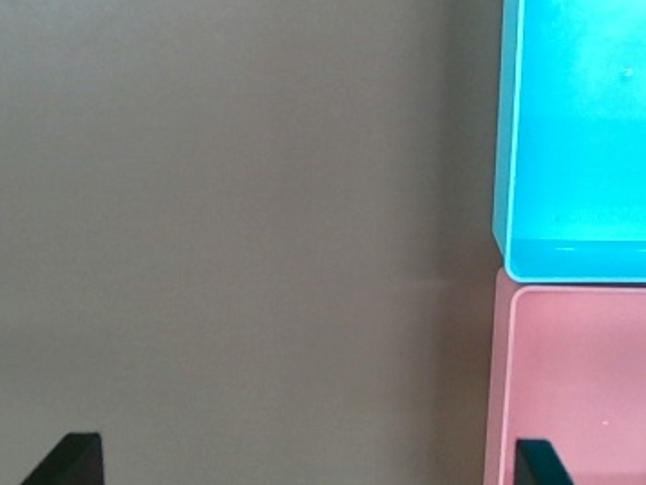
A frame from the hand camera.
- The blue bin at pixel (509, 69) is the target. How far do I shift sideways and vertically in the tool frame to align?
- right 5.2 in; up 4.5 in
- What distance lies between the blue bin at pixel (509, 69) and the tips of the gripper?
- 17.5 in
